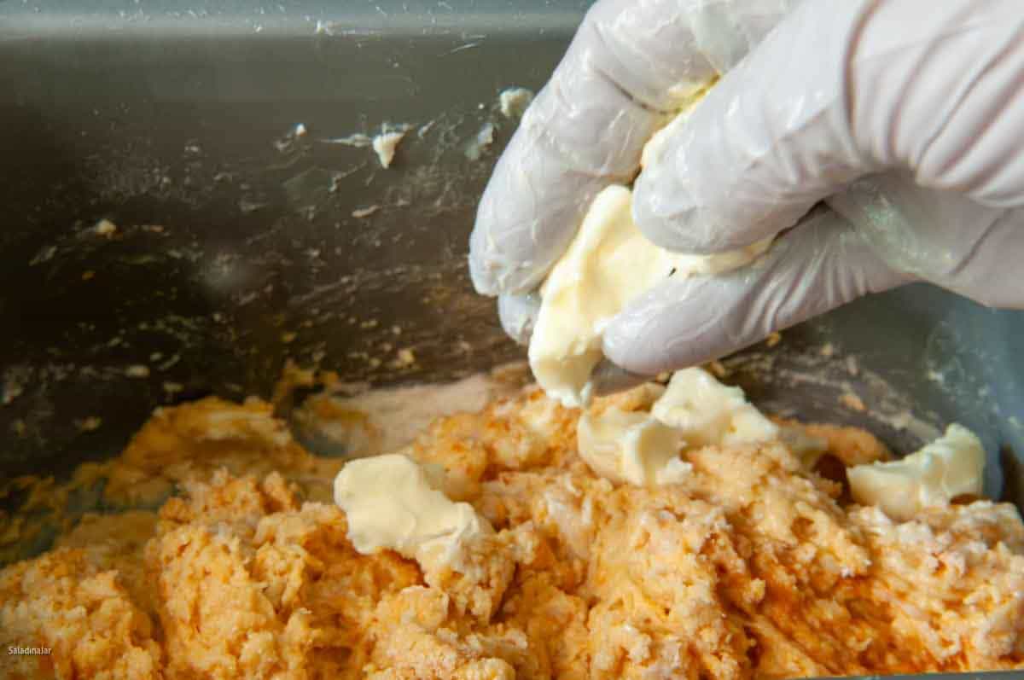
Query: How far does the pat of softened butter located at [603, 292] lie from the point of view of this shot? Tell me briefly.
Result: It's 8.5 inches away.
